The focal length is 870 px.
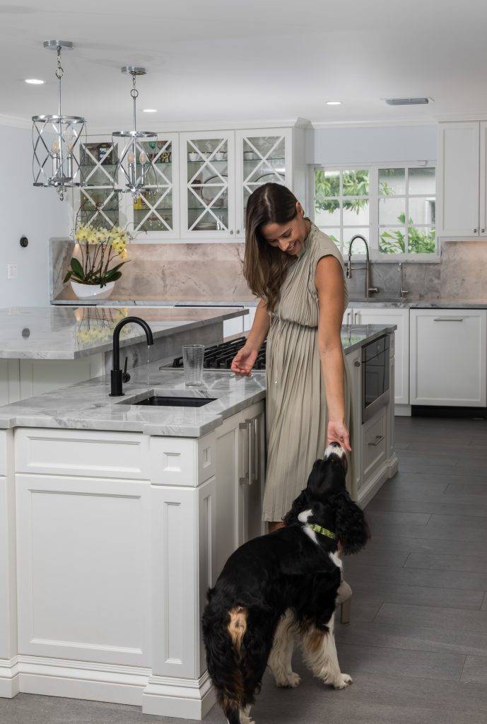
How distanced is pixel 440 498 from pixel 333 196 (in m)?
3.64

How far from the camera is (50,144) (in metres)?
7.59

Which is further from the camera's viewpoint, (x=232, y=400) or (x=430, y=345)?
(x=430, y=345)

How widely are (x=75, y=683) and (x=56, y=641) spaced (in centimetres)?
14

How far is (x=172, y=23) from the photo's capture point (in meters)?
4.04

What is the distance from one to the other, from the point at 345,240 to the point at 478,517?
3.77m

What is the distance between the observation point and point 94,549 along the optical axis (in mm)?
2549

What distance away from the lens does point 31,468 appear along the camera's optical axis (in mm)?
2559

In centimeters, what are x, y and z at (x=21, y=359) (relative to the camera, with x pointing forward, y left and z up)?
(353, 91, 1)

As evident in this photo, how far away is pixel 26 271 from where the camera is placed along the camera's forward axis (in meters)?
7.30

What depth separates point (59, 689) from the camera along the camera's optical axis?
260cm

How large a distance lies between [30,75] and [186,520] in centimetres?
374

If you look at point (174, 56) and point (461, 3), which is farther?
point (174, 56)

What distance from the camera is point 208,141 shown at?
7.26 metres

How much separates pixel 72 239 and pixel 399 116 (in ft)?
10.1

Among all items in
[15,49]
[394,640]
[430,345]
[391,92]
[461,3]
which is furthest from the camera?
[430,345]

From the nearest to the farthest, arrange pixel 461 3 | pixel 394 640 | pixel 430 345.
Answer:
pixel 394 640 → pixel 461 3 → pixel 430 345

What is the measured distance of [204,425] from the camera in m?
2.39

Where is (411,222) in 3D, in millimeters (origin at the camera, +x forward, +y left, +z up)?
(7477, -1454, 1206)

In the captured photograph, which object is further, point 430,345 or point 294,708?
point 430,345

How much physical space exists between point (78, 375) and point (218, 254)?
14.4ft

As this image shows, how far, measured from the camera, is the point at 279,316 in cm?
283

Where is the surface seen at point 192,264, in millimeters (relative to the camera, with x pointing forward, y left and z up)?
(7820, 460, 879)
